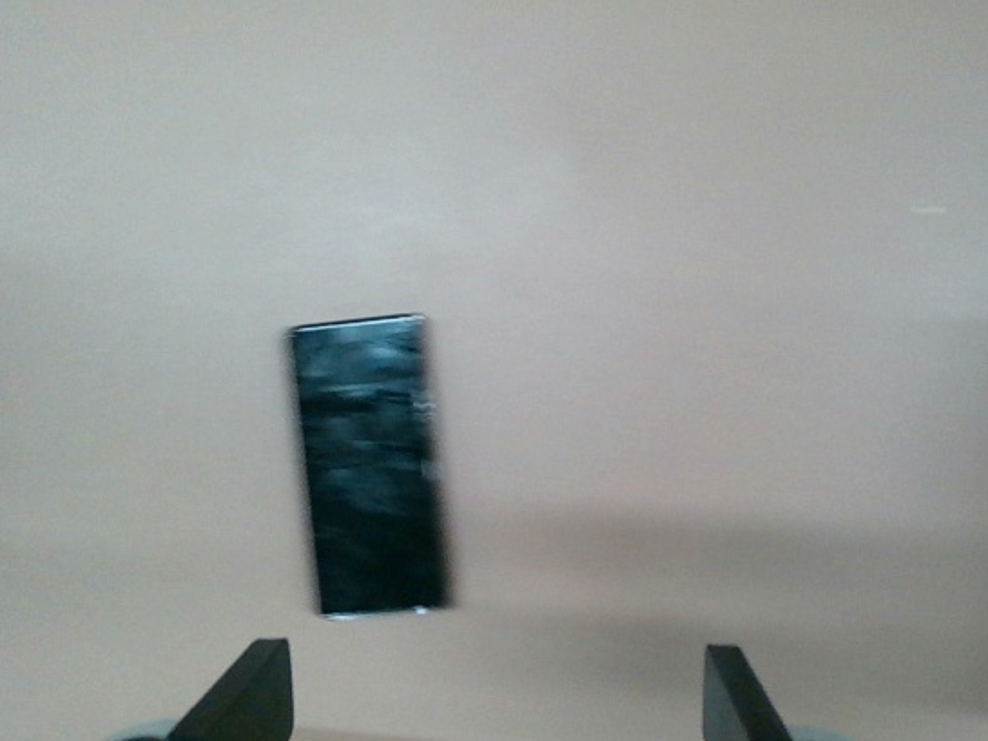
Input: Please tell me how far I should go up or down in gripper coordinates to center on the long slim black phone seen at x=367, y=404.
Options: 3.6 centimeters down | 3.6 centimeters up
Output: 3.6 centimeters up
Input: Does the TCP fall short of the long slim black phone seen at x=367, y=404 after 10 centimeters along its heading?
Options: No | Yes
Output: Yes
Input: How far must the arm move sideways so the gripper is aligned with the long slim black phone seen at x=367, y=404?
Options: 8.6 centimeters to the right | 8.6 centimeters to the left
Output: 8.6 centimeters to the left
